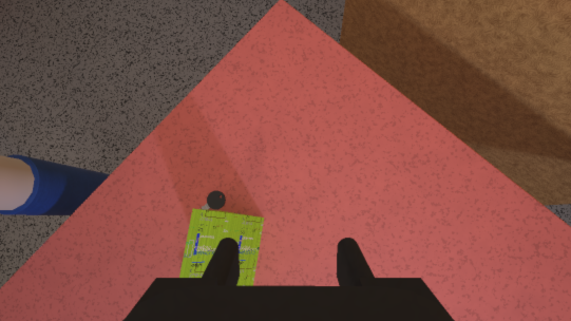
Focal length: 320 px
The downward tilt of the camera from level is 79°.
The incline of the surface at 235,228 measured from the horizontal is 61°.
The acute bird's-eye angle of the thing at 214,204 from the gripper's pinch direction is 52°.
